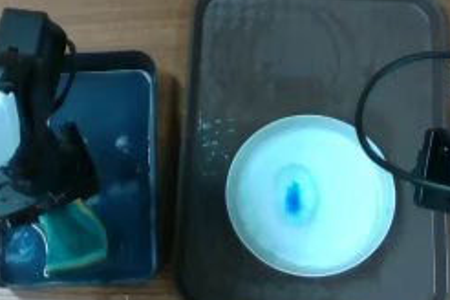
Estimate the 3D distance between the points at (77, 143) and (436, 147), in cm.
33.0
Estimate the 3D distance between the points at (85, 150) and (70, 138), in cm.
2.0
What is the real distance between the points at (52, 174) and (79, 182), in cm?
3.4
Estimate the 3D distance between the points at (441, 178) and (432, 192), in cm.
1.5
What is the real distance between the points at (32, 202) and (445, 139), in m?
0.37
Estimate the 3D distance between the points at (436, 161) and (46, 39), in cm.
34.4
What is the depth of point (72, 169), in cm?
78.1
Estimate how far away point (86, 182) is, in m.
0.78
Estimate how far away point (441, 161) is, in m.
0.69
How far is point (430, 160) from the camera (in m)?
0.69
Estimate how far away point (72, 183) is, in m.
0.78
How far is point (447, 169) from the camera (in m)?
0.69
